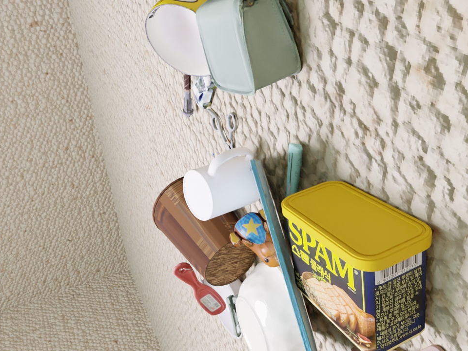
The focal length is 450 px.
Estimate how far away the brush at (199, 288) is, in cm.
80.7
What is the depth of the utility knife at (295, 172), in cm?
56.0
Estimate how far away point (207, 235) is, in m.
0.712
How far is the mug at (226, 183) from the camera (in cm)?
63.5
